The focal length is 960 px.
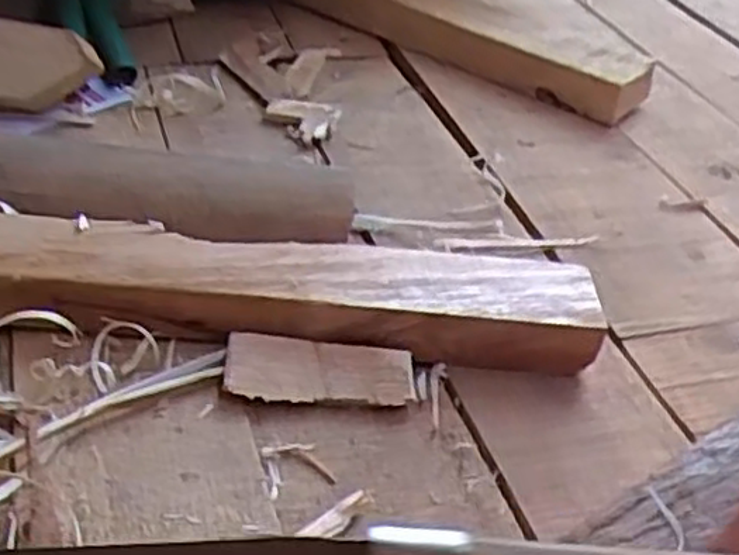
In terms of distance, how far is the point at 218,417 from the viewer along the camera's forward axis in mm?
390

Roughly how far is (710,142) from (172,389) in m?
0.411

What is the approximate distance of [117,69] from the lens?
0.622 metres

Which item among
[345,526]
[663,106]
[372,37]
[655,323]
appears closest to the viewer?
[345,526]

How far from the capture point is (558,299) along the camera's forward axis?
431mm

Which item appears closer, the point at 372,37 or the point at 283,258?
the point at 283,258

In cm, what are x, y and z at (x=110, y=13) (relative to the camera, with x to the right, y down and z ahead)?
(-18.7, -19.0, 68.7)

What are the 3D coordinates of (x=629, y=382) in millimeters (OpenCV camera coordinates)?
(117, 47, 438)

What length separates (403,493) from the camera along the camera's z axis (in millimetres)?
369

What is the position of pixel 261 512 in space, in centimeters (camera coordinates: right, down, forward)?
(-4.0, 8.6, 35.4)

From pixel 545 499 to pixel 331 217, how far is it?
18.1cm

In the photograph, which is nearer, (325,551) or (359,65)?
(325,551)

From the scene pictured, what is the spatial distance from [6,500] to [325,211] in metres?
0.210

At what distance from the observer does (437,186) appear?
0.562 meters

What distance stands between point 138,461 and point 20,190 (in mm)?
171

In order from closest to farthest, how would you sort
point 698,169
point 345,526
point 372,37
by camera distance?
point 345,526 → point 698,169 → point 372,37

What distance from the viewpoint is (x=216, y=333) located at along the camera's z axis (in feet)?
1.383

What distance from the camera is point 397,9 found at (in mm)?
731

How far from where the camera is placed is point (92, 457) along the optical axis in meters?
0.364

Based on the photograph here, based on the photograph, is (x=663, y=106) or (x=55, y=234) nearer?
(x=55, y=234)

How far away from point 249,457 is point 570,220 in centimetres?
25.1

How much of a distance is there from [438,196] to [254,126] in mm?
137

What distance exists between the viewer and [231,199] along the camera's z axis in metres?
0.481
